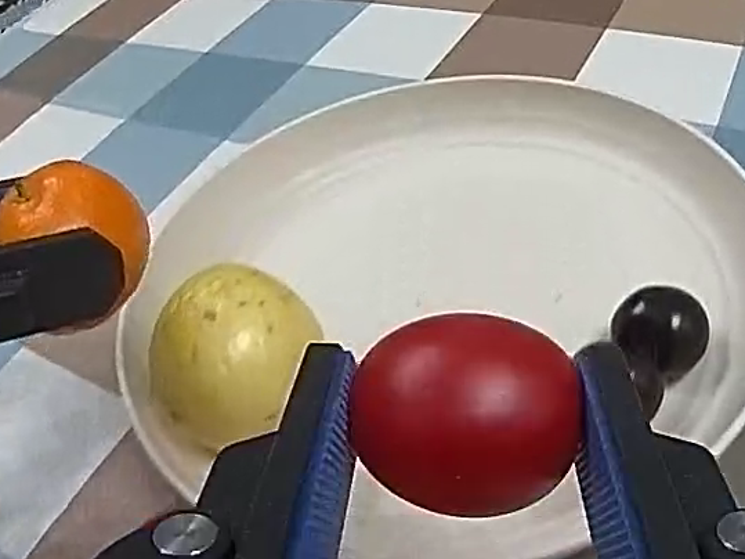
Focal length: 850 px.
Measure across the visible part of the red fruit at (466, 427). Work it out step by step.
Real span ~ 2.9 cm
Opposite edges: (466, 313), (466, 515)
Span in the image = 515 - 313 = 202 px
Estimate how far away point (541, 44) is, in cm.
42.2
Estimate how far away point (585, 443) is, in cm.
11.5
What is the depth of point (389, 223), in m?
0.315
